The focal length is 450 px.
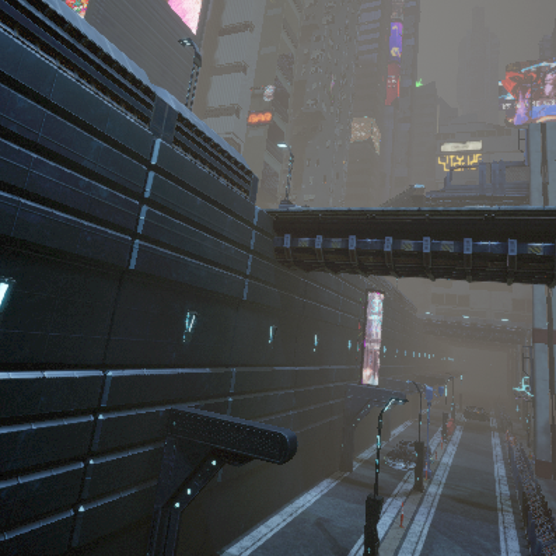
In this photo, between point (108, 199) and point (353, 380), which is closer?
point (108, 199)

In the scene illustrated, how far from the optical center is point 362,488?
2579 centimetres

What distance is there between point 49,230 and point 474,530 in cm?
2207

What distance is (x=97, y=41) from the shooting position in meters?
10.2

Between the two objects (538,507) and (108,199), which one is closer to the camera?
(108,199)

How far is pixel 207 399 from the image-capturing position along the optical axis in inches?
589

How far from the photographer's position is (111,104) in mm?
10585

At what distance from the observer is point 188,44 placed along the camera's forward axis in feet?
59.8

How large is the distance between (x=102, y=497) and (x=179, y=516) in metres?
2.37

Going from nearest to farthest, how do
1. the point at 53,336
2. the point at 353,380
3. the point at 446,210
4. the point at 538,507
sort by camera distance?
the point at 53,336
the point at 446,210
the point at 538,507
the point at 353,380

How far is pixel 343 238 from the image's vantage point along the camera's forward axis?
675 inches

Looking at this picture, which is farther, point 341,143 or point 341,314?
point 341,143

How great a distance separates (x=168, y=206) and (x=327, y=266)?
8103mm

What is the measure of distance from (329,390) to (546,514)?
11.3m

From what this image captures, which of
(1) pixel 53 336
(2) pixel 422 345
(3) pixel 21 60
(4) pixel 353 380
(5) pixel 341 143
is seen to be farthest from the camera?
(5) pixel 341 143

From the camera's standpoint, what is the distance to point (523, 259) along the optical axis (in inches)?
581

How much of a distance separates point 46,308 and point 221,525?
11.0m

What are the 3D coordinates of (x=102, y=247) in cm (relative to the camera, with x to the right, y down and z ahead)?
(-400, -76, 1023)

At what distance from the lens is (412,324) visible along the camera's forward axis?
54755 mm

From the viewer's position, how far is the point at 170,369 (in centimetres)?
1322

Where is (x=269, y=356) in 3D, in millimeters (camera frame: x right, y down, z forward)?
(-343, 3112, 19254)

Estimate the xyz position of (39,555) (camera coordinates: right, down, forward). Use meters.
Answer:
(-4.68, 5.34, 9.65)

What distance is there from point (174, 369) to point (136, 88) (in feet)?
25.8
